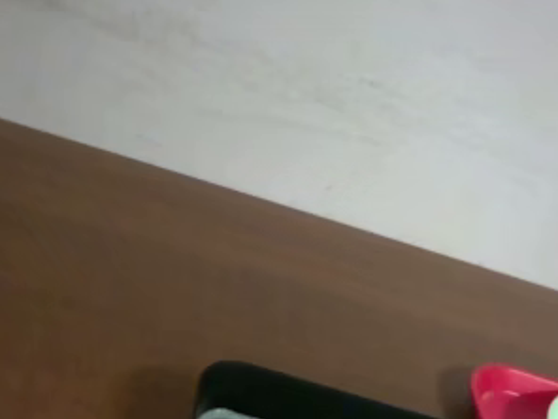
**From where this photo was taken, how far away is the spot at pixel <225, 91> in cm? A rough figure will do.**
59 cm

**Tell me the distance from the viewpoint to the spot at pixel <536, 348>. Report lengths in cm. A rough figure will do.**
56 cm

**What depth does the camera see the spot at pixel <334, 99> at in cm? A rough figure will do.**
60 cm

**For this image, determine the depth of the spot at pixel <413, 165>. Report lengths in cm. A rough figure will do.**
63 cm

